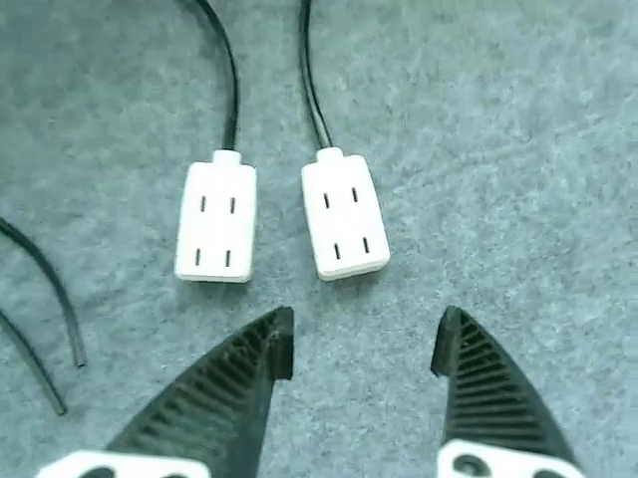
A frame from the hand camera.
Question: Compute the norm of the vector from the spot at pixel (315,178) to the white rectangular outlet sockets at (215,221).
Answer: 0.045m

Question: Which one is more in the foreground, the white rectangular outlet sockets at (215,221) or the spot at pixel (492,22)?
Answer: the white rectangular outlet sockets at (215,221)

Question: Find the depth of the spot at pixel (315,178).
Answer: 0.192m

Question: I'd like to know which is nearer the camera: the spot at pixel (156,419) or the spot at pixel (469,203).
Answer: the spot at pixel (156,419)

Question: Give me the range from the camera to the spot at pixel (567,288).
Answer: 0.203m

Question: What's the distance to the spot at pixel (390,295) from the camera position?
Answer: 0.202m

